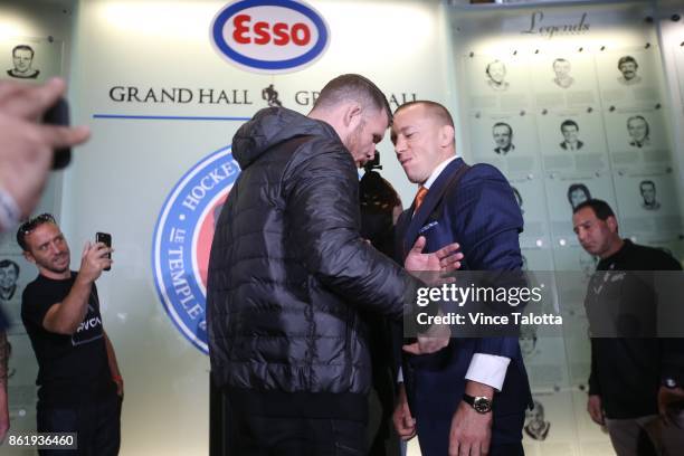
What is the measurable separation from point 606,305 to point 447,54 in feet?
5.81

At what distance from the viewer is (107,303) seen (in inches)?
116

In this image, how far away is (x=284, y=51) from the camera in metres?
3.34

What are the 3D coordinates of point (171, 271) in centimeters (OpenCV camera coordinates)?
(-95, 24, 302)

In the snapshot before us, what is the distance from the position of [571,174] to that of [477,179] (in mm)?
2081

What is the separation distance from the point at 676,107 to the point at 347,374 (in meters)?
3.13

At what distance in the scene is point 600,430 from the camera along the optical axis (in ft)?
10.2

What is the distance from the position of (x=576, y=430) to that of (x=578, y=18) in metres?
2.60

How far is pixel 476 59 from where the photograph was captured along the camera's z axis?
3506 mm

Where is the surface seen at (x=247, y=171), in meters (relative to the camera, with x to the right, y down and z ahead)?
(-0.26, -0.16, 1.50)

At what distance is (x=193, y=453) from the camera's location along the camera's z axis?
2838 mm

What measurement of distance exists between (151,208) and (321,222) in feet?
6.86

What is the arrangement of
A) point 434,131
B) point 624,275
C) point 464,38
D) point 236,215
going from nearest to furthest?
1. point 236,215
2. point 434,131
3. point 624,275
4. point 464,38

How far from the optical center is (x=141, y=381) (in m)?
2.88

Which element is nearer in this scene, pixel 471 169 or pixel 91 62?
pixel 471 169

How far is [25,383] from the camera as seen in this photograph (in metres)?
2.81

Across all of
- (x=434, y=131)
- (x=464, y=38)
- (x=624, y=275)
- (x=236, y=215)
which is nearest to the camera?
(x=236, y=215)

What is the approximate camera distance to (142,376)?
289cm

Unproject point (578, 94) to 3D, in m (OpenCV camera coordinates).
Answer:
(1.53, -0.86, 3.48)

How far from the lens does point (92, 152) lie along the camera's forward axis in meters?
3.05

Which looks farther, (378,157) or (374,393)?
(378,157)

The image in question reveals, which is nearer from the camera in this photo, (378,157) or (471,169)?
(471,169)

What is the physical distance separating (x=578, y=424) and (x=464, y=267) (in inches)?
84.2
